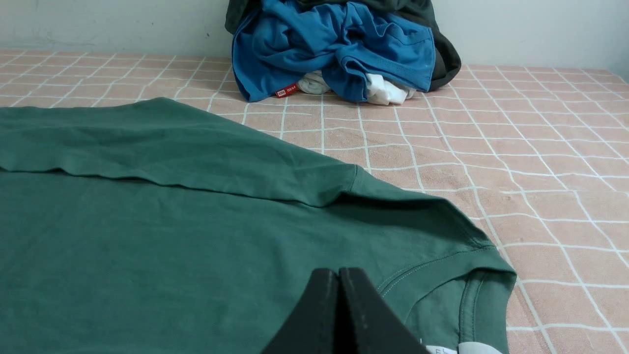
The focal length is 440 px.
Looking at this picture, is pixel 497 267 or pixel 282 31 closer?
pixel 497 267

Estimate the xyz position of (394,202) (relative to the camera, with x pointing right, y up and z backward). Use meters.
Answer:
(0.062, -0.015, -0.392)

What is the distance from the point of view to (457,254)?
35.3cm

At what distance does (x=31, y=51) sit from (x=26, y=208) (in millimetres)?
476

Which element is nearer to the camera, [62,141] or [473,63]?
[62,141]

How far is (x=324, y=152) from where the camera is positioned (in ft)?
1.588

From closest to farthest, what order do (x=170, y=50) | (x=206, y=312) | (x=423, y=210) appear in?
(x=206, y=312)
(x=423, y=210)
(x=170, y=50)

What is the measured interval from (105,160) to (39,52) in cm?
42.2

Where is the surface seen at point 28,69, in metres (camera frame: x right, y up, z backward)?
(-0.439, 0.172, -0.665)

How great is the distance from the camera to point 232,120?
54.1cm

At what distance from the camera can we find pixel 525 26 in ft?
2.338

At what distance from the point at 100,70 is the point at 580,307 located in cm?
67.3

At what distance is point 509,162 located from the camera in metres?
0.479

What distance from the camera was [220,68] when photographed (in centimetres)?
69.1

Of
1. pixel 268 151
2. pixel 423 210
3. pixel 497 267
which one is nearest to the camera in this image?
pixel 497 267

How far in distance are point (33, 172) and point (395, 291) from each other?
1.167 feet

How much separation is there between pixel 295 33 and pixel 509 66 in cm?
39.2

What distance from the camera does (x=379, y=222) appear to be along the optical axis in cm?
39.0

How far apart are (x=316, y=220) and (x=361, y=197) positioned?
0.052 meters

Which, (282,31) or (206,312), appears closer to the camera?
(206,312)

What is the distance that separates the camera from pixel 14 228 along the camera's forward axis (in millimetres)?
361

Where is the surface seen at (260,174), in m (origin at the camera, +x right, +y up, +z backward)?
(-0.061, 0.010, -0.430)

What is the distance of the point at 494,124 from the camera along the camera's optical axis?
1.821ft
